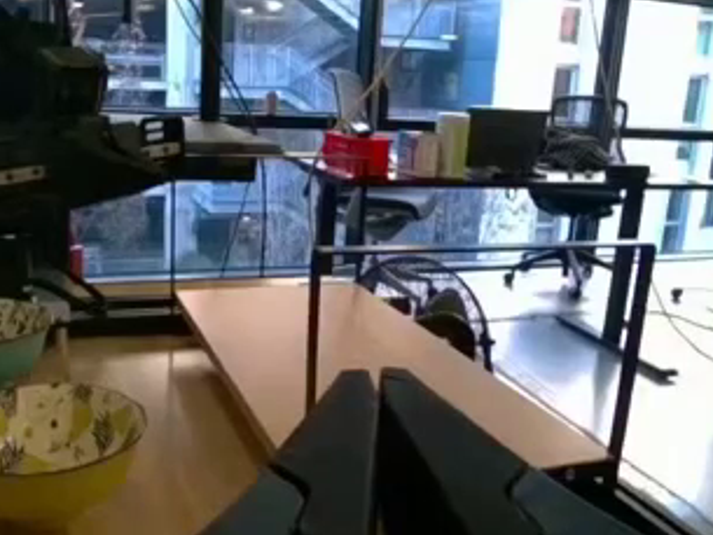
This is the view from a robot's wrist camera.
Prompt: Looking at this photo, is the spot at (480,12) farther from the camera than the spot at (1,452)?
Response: yes

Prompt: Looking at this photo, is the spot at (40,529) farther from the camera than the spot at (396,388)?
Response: yes

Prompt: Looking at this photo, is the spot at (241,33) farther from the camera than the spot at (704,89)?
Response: no

